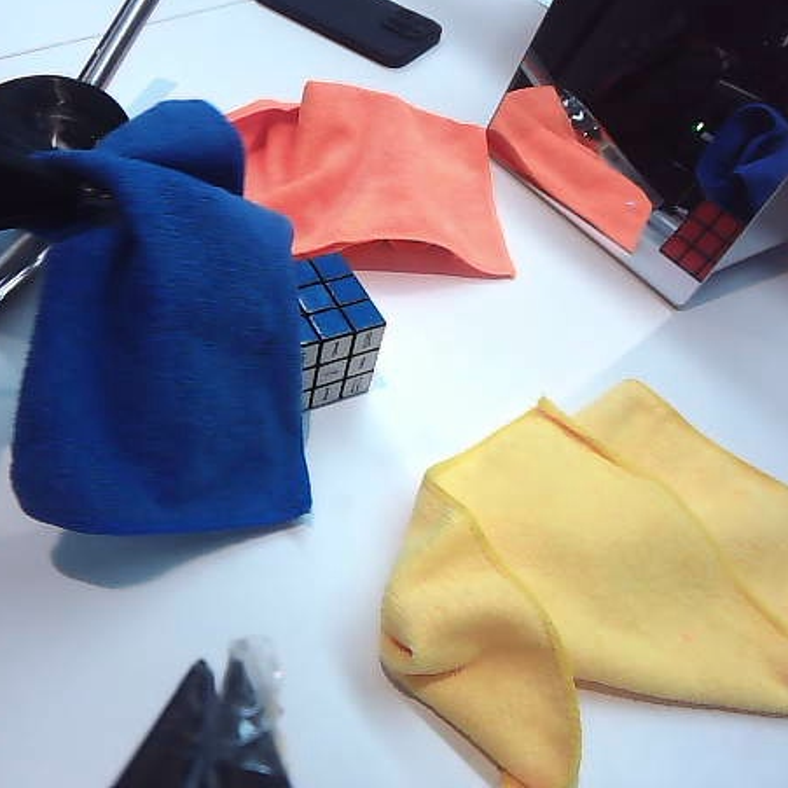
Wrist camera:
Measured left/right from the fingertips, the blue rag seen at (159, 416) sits 51 millimeters left.
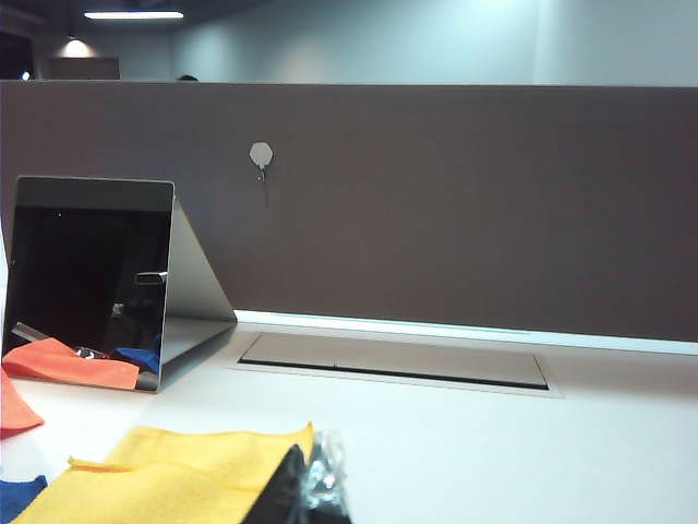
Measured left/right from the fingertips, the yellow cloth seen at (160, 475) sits 137 millimeters left.
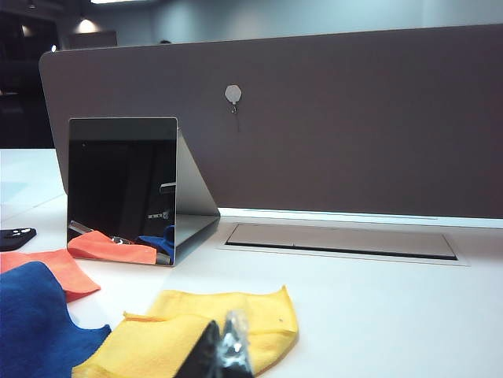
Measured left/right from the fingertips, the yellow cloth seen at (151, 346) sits 96 millimeters left.
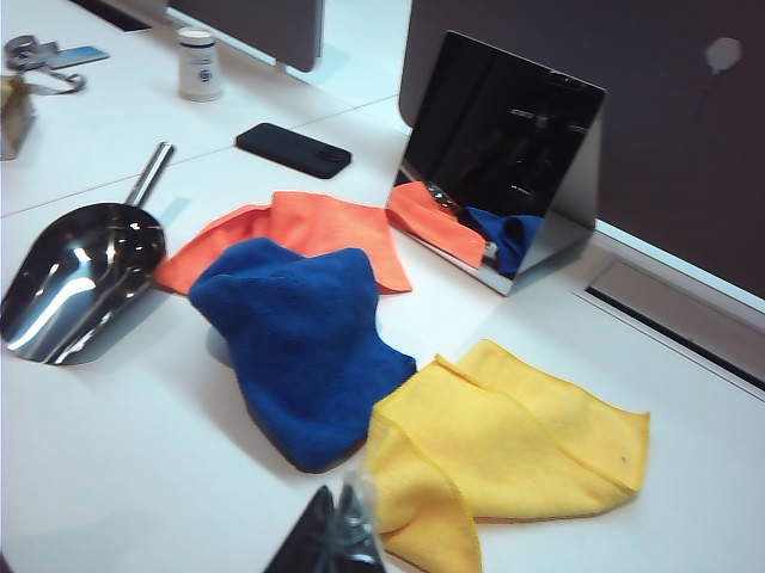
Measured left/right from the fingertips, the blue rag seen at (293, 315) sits 75 millimeters left.
